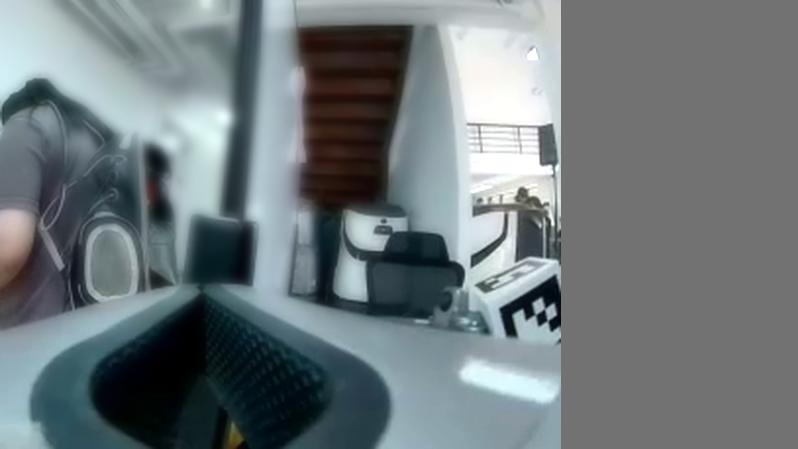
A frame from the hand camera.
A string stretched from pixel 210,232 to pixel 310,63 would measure 8.7 feet.
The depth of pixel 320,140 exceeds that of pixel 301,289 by 1.5 feet.
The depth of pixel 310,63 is 7.9 feet.
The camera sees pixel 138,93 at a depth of 8.9 feet.
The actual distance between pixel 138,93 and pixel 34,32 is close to 4.8 feet.
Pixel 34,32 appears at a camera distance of 4.2 feet.
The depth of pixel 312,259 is 8.8 feet.
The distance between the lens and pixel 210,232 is 0.5 feet.
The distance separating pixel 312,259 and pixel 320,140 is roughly 4.2 feet.
